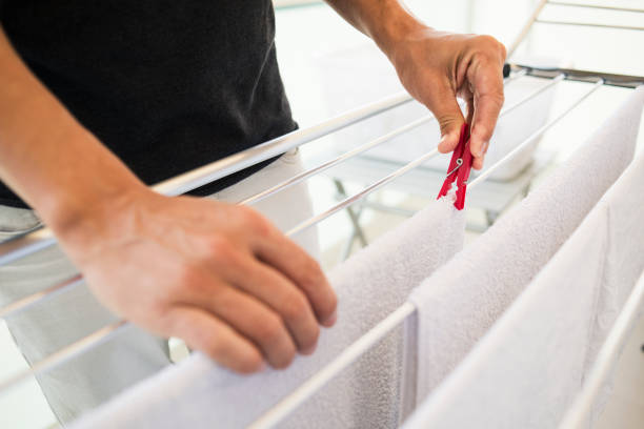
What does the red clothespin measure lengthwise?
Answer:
68 millimeters
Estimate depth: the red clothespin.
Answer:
556 millimeters
